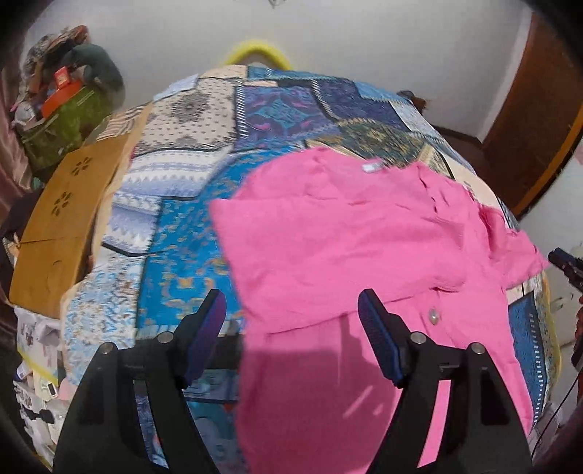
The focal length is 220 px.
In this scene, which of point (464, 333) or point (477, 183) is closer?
point (464, 333)

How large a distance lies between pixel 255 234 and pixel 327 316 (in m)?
0.095

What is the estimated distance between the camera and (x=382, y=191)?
0.762 feet

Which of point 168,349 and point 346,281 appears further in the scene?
point 346,281

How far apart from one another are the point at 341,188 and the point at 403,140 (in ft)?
0.627

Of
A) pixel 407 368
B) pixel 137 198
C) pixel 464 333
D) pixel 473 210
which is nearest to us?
pixel 407 368

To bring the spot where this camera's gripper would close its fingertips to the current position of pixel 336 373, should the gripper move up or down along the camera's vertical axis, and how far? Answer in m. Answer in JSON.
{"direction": "down", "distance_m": 0.059}

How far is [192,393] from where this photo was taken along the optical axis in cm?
12.9

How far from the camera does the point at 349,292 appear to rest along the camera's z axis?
0.171 meters

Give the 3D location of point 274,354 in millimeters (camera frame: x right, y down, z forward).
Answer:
(-12, 83, 140)

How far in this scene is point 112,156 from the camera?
40.6 cm

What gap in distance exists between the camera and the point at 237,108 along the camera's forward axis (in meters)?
0.423

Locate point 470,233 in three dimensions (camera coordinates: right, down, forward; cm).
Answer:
(24.0, -0.2, 23.3)

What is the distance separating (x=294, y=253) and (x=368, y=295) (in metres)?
0.096

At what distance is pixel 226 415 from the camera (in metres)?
0.115

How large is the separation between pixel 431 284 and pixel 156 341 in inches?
8.68

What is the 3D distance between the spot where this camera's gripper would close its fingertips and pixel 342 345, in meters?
0.058

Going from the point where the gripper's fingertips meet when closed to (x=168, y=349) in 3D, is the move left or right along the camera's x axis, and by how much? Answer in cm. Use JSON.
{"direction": "left", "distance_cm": 4.4}

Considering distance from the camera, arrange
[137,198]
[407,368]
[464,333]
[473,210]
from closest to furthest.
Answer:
[407,368]
[464,333]
[473,210]
[137,198]

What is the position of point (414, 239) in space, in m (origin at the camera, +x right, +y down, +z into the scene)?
(0.128, 0.004, 0.211)

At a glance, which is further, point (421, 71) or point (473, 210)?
point (421, 71)

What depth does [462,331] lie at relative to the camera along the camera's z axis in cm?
15.6

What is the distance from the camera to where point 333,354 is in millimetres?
139

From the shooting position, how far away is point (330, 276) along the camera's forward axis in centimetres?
17.9

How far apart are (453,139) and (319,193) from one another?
7.086 ft

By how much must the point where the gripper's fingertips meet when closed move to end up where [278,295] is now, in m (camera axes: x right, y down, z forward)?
(-0.011, 0.012, 0.039)

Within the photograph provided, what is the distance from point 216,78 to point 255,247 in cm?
52.5
